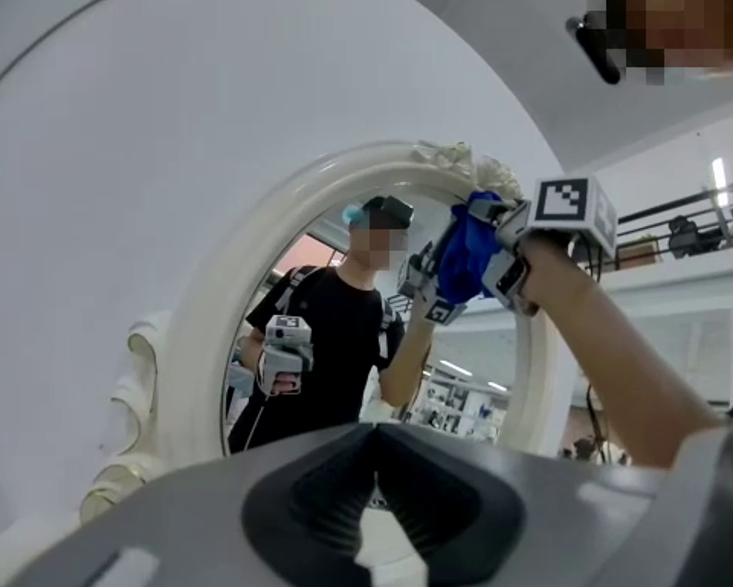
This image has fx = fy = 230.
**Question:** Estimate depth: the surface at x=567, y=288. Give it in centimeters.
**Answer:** Approximately 18.9 cm

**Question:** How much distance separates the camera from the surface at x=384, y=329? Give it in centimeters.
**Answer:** Approximately 77.4 cm

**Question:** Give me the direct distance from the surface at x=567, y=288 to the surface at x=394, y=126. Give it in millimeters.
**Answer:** Approximately 325 mm

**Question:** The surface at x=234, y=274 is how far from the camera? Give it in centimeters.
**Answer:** Approximately 20.6 cm

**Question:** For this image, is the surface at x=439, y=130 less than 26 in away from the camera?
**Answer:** Yes

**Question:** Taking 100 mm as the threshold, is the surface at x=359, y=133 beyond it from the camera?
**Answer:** Yes

